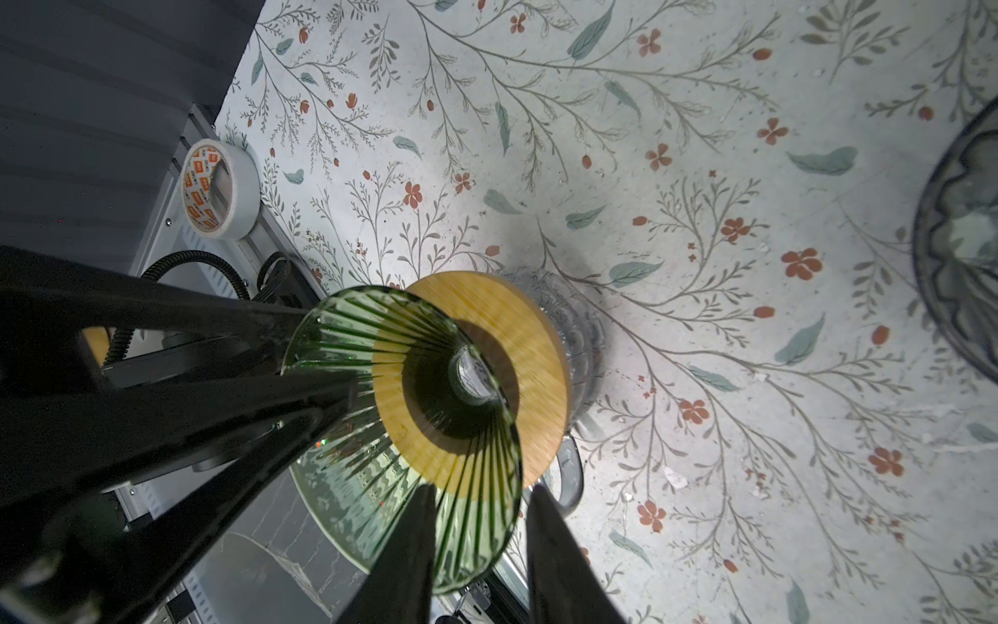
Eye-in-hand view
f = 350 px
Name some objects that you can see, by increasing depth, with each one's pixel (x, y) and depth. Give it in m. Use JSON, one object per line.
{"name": "yellow round lid", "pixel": [523, 349], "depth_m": 0.145}
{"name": "clear glass bowl", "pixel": [581, 335], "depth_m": 0.240}
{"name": "white tape roll", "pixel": [219, 181], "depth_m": 0.388}

